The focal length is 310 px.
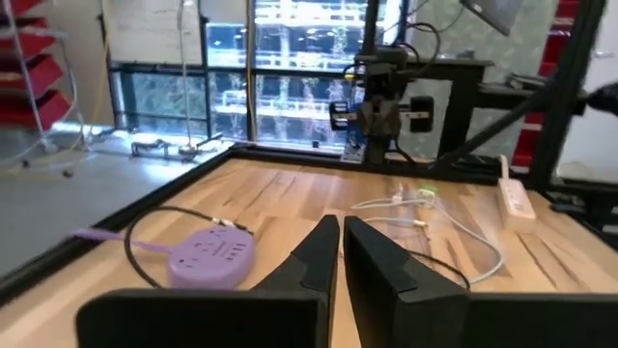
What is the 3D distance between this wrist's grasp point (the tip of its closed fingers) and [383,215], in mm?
452

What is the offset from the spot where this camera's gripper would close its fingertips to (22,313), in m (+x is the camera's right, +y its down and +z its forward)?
(-0.295, 0.115, 0.196)

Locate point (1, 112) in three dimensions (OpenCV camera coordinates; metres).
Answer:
(-3.249, -0.681, 3.247)

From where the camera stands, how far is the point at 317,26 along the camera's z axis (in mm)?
2908

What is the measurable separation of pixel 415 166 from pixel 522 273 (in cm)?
39.7

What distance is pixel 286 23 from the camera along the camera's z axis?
297.2cm

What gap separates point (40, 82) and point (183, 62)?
1561mm

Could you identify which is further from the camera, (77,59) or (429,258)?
(77,59)

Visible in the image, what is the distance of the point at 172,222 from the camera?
0.48 meters

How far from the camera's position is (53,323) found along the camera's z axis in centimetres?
29.6

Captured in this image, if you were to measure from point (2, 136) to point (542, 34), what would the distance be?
483.5cm

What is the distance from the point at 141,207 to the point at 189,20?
328.9cm

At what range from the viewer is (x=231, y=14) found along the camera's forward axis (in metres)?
3.11

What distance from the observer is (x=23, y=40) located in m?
3.14

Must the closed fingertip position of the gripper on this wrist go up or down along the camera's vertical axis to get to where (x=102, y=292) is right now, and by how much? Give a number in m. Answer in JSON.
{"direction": "down", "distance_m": 0.106}

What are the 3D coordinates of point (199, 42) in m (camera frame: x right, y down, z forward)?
(-1.165, -1.407, 3.226)

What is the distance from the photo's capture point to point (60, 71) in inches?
137.92

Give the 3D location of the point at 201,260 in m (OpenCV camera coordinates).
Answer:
(-0.125, 0.094, 0.352)

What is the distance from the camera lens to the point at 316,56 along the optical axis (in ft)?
9.82

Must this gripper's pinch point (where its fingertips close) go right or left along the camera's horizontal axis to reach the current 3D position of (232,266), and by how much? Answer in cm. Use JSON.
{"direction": "left", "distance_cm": 9.8}

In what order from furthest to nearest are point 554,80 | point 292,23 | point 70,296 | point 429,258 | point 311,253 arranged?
point 292,23 > point 554,80 > point 429,258 > point 70,296 > point 311,253

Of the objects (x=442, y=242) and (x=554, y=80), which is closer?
(x=442, y=242)

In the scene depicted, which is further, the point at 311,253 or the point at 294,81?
the point at 294,81

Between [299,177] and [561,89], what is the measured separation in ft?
1.83

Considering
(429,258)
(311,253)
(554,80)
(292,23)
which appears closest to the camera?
(311,253)

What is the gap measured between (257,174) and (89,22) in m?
3.93

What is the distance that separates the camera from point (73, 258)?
386mm
